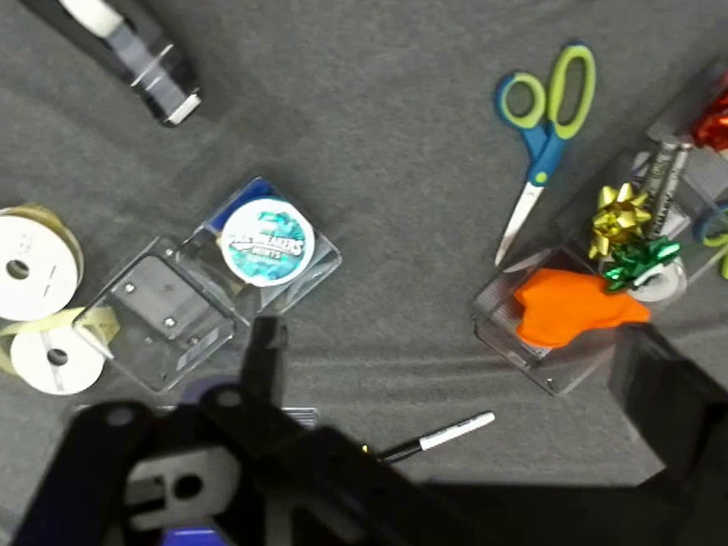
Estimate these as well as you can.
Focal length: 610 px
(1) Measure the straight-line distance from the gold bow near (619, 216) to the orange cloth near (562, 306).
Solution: Roughly 10 centimetres.
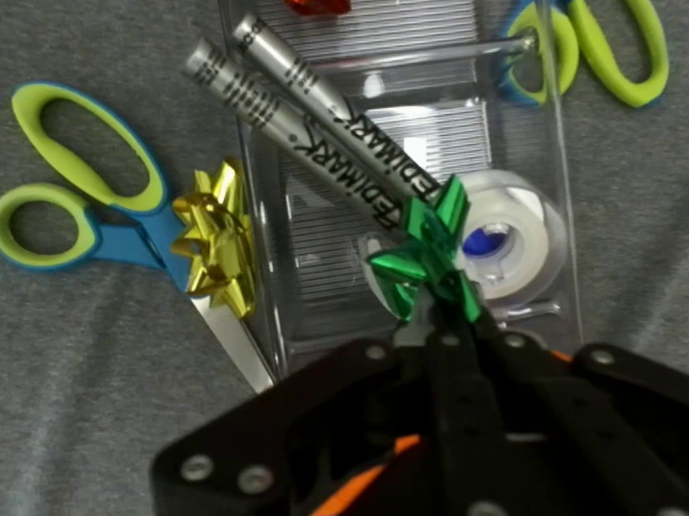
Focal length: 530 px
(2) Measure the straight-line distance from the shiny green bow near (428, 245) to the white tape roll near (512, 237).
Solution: Roughly 6 centimetres.
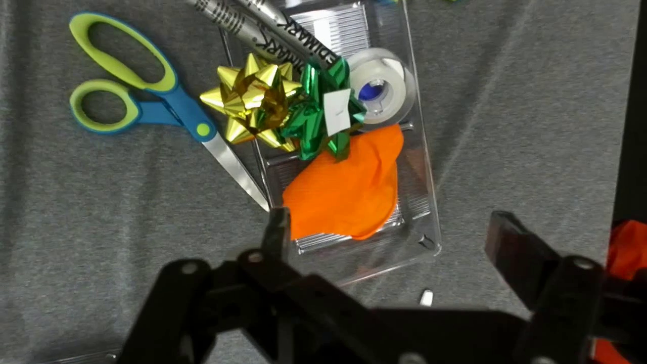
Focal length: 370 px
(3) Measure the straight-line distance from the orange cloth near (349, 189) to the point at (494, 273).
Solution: Roughly 23 centimetres.
